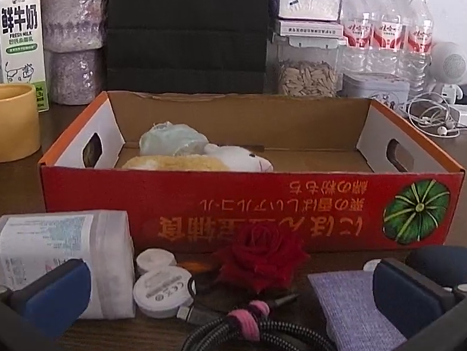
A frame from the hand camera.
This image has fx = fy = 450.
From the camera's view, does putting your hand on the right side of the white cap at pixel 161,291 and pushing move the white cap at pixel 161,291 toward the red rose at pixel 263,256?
no

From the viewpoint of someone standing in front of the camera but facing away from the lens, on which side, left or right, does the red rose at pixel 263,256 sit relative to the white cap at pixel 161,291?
right

